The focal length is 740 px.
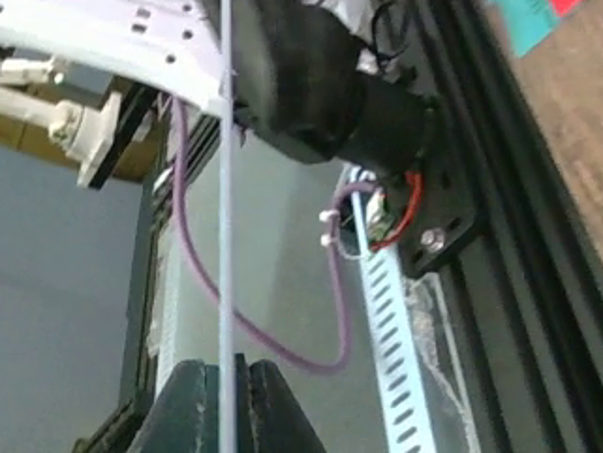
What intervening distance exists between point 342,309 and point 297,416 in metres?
0.46

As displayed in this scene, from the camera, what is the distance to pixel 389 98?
0.49 meters

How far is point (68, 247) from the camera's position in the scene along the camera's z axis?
3.88 meters

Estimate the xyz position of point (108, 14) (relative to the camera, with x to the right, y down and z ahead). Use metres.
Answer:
(-0.116, -0.127, 0.421)

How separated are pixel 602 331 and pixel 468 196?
11.8 cm

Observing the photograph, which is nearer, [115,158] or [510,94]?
[510,94]

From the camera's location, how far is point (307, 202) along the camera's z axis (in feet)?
2.16

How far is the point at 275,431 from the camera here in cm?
7.5

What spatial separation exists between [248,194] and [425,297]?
1.151 ft

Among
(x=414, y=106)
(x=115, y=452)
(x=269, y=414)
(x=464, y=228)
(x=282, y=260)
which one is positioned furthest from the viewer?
(x=115, y=452)

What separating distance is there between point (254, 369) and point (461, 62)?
0.47 m

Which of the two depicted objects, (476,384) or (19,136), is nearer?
(476,384)

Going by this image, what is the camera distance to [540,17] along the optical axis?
457 mm

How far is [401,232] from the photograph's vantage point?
19.47 inches

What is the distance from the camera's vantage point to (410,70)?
552mm

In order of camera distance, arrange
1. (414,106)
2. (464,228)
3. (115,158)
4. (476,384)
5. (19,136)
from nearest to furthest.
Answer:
1. (476,384)
2. (464,228)
3. (414,106)
4. (115,158)
5. (19,136)

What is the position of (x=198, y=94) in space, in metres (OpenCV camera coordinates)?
(-0.063, -0.080, 0.437)

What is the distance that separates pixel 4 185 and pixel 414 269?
3.82m

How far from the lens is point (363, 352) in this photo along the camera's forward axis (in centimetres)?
51.4

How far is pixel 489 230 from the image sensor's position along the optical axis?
1.471 ft

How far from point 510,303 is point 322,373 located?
17.2 cm

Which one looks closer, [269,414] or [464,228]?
[269,414]

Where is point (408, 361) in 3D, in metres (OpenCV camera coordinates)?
(0.064, 0.080, 0.468)
